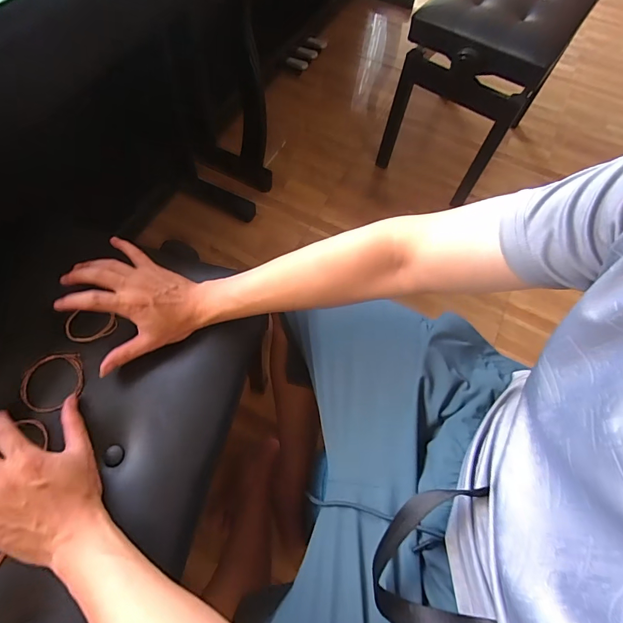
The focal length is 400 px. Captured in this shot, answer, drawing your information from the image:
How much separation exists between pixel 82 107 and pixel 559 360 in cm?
141.9

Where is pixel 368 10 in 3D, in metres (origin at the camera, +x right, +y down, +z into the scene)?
(0.328, -1.772, 2.250)

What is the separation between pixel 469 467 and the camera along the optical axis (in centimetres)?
41.6

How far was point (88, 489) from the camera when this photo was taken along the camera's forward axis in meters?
0.388

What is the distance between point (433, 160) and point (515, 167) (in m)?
0.324

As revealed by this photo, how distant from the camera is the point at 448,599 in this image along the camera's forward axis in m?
0.406

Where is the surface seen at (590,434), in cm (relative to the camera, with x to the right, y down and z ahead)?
(17.9, 7.8, 27.5)

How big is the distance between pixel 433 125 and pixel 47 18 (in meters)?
1.413

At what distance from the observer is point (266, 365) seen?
1054 mm

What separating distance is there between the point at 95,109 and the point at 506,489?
1.434 meters

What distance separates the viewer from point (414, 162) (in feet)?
4.955

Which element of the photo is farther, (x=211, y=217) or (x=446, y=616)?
(x=211, y=217)

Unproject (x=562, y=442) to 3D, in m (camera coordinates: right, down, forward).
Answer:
(0.181, 0.094, 0.307)

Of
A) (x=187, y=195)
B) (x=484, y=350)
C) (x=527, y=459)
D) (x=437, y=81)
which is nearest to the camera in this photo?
(x=527, y=459)

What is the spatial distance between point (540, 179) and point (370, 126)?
0.713 m

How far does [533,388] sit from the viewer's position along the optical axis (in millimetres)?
359

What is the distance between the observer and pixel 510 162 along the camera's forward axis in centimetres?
153.7

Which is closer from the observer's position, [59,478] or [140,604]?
[140,604]

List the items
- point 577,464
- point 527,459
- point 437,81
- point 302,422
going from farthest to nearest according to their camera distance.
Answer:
1. point 437,81
2. point 302,422
3. point 527,459
4. point 577,464

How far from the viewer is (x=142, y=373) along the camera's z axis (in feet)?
1.536

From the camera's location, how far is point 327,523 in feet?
1.545

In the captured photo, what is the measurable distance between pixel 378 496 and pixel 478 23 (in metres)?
1.184

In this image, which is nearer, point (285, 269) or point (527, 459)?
point (527, 459)
